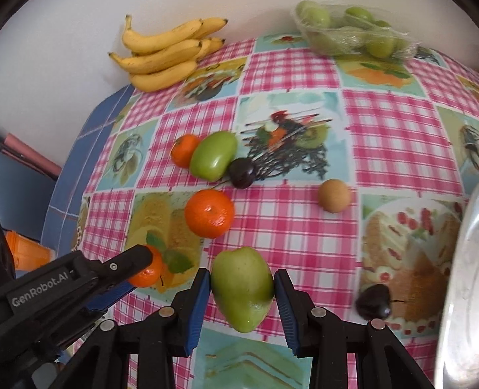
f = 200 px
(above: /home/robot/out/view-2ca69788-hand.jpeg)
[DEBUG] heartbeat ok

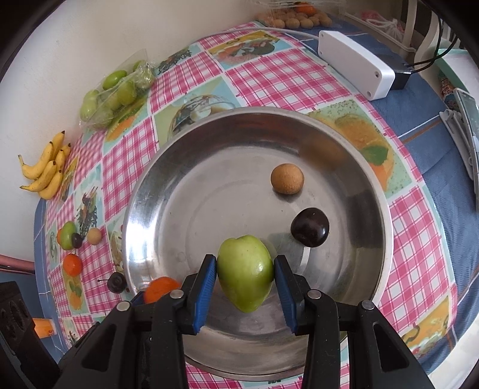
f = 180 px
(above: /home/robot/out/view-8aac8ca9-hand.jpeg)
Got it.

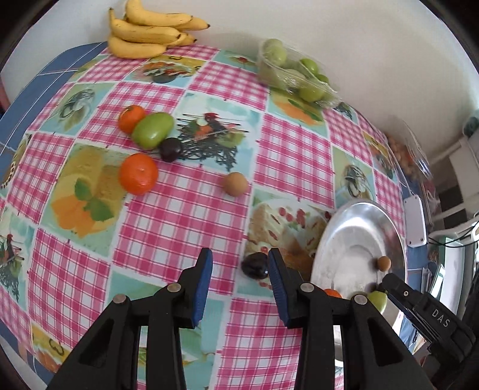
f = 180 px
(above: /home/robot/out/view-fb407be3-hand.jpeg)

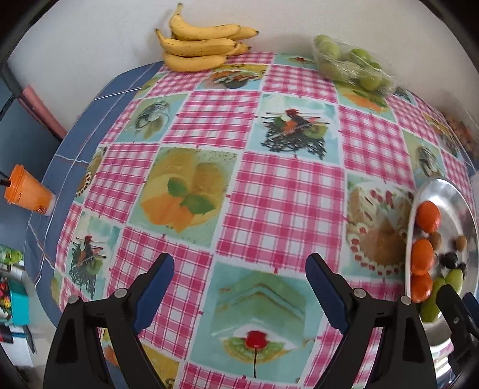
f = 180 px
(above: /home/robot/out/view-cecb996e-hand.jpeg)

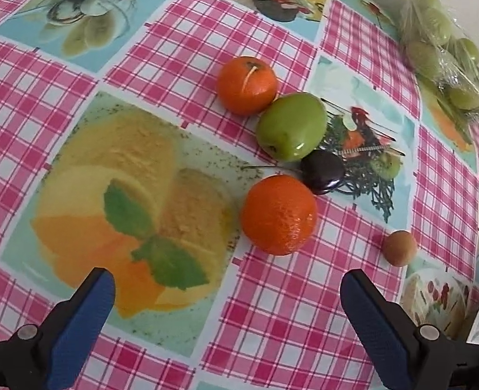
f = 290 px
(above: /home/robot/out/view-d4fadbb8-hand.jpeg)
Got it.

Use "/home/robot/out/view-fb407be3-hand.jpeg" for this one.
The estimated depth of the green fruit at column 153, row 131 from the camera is 16.7 cm.
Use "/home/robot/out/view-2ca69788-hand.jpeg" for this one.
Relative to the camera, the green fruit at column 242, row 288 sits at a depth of 10.1 cm.
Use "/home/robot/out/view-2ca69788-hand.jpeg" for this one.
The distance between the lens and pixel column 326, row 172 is 16.4 cm.
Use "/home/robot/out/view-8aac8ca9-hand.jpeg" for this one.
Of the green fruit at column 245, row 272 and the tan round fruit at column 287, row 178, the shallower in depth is the green fruit.
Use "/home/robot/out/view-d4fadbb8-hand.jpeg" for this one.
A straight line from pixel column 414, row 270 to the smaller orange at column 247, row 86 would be 18.4 cm long.
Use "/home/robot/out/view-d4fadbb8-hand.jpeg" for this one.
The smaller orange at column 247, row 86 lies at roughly 15.6 cm from the camera.
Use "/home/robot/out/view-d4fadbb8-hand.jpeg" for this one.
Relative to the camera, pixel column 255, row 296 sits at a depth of 15.4 cm.
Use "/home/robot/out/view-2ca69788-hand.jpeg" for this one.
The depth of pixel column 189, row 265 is 17.5 cm.
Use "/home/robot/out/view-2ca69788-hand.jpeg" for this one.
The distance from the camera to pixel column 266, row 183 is 18.1 cm.
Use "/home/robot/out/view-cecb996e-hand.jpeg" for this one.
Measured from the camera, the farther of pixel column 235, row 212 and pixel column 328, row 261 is pixel column 235, row 212.
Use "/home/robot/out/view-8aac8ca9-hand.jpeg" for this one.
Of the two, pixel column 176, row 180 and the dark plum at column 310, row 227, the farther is pixel column 176, row 180.
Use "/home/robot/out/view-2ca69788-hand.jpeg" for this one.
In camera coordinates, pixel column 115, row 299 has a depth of 13.0 cm.
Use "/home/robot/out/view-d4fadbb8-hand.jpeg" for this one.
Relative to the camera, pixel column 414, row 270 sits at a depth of 19.5 cm.
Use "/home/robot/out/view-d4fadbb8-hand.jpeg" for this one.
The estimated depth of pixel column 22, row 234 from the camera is 12.2 cm.
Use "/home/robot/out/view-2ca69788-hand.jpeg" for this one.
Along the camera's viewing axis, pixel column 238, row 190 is 18.8 cm out.
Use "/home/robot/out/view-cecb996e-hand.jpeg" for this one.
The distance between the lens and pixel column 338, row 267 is 15.5 cm.
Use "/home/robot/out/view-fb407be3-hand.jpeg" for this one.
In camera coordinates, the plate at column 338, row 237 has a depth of 22.0 cm.
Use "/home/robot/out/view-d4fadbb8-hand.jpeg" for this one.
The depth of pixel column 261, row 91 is 15.8 cm.
